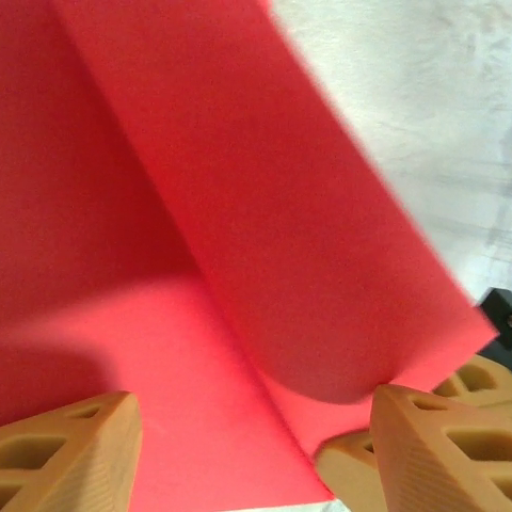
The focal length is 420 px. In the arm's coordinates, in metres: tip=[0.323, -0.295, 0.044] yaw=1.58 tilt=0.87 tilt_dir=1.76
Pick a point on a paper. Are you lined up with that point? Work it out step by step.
Paper: at (125, 213)
Going straight down, the gripper lands at: (193, 372)
Error right in the picture ~ -0.014 m
Error up in the picture ~ 0.042 m
Picture right, in the arm's axes = (cos(yaw), sin(yaw)) = (cos(1.58), sin(1.58)) = (-0.009, 1.000)
Picture up, in the arm's axes = (-sin(yaw), cos(yaw)) = (-1.000, -0.009)
Move = error right * picture right + error up * picture up = -0.014 * (-0.009, 1.000) + 0.042 * (-1.000, -0.009) = (-0.042, -0.014) m
Goal = tip + move = (0.323, -0.295) + (-0.042, -0.014) = (0.281, -0.309) m
Distance to move = sqrt((-0.042)**2 + (-0.014)**2) = 0.044 m
Lined up (within 0.02 m)? 0.044 >= 0.02, so no
